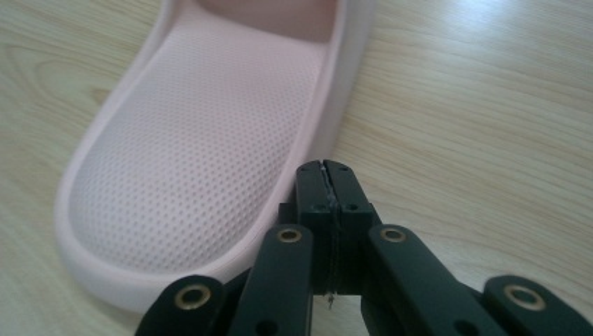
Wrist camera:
Please compare pixel (31, 300) and pixel (385, 67) and say which is nearer to the camera.
Answer:
pixel (31, 300)
Please compare pixel (537, 154) and pixel (330, 234) and say which is nearer to the camera.
Answer:
pixel (330, 234)
Please compare pixel (162, 94) and pixel (136, 55) and say which is nearer to the camera.
Answer:
pixel (162, 94)
How far is pixel (367, 129) from where the picture was taken? [inches] Leave out the unit.
Answer:
6
Between pixel (136, 55) and pixel (537, 154), how far is it? [inches] Leave out the unit.
Answer:
8
Estimate the real-world distance between pixel (162, 94) and pixel (330, 234). [inches] Leave out the unit.
Answer:
4
Find the real distance, not the image one, between pixel (385, 67) and pixel (367, 129). [inches] Leave out the unit.
Answer:
2
